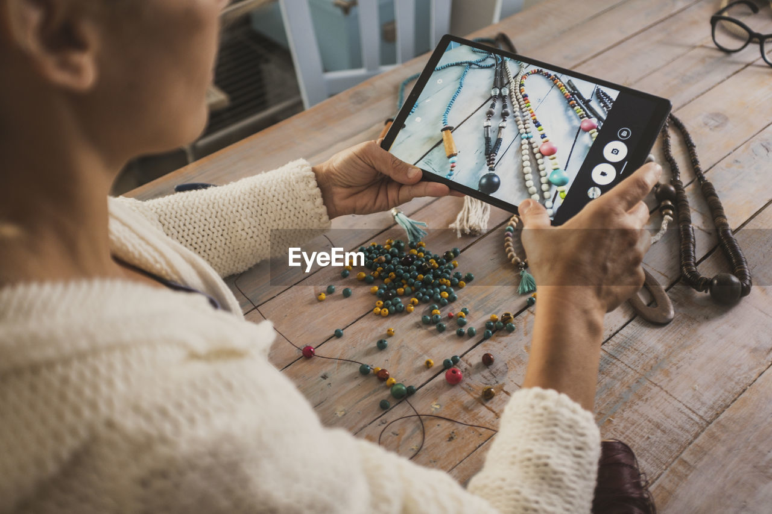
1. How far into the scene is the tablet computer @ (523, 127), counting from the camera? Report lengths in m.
~0.737 metres
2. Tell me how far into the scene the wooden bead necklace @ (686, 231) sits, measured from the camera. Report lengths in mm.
~762 millimetres
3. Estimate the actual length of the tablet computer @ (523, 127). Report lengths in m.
~0.244 metres
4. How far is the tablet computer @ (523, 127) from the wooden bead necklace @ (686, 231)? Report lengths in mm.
~195 millimetres
